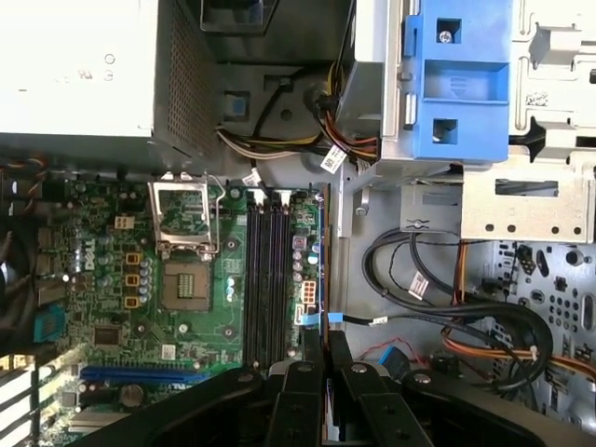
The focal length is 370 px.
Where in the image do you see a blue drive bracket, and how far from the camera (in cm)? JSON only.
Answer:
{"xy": [461, 84], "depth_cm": 16.1}

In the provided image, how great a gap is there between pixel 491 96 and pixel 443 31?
3.5cm

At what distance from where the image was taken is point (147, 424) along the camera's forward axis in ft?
0.274

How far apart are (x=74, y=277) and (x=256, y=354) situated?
0.170 meters

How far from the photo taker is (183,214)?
0.312m

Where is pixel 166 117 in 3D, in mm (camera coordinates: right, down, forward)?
(-67, -56, 185)

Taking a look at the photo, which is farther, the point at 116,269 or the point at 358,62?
the point at 116,269

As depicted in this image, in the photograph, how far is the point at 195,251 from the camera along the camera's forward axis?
0.311 m

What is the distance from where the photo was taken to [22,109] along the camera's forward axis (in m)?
0.169

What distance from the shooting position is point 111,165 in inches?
10.78

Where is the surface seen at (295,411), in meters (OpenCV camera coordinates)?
(-0.001, 0.044, 0.087)

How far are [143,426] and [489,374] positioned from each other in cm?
32.0

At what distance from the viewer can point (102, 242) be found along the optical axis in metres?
0.304

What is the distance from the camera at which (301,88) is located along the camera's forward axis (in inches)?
12.61

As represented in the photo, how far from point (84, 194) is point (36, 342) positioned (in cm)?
12.9

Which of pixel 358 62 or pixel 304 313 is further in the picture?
pixel 304 313

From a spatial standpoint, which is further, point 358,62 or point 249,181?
point 249,181

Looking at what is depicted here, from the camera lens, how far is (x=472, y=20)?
155 mm
